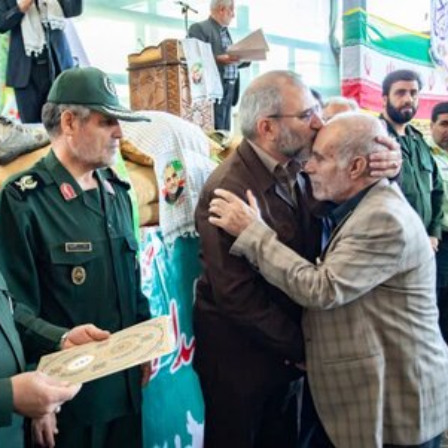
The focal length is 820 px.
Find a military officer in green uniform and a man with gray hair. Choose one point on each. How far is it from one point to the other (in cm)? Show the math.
Military officer in green uniform: pixel (413, 151), depth ≈ 349.3 cm
Man with gray hair: pixel (238, 290), depth ≈ 209.6 cm
Difference in the image plane ≈ 99.0 cm
Depth difference = 349.3 - 209.6 = 139.7 cm
Distance = sqrt(difference in the image plane^2 + depth difference^2) = sqrt(99.0^2 + 139.7^2) = 171.2 cm
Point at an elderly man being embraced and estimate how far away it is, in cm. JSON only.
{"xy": [362, 299], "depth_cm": 201.6}
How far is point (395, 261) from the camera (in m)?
1.965
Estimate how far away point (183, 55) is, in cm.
357.7
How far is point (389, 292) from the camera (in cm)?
200.8
